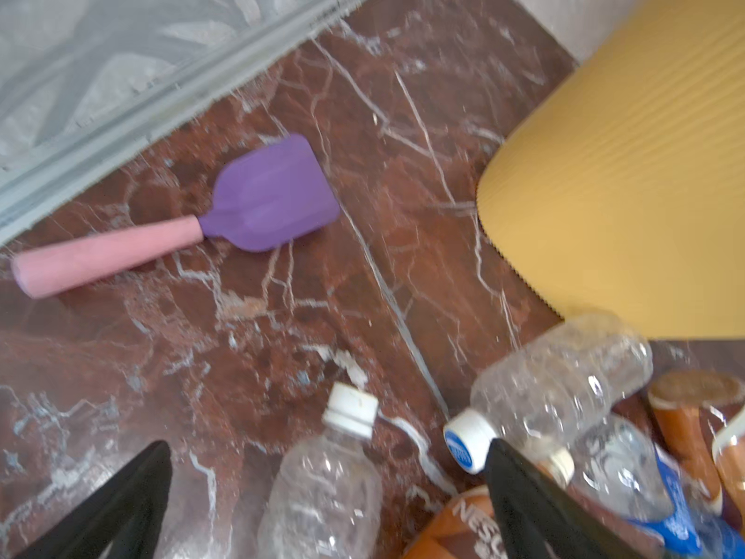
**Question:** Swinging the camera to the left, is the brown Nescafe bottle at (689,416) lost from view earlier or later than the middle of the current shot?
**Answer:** earlier

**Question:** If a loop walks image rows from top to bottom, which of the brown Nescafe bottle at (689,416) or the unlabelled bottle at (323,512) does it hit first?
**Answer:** the brown Nescafe bottle

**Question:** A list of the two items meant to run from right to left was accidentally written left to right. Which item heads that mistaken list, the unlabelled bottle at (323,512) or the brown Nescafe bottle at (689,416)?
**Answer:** the unlabelled bottle

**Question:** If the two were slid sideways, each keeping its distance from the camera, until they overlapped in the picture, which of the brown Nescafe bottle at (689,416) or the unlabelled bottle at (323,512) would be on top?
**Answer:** the unlabelled bottle

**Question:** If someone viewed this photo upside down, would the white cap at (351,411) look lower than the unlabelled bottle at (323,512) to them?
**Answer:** yes

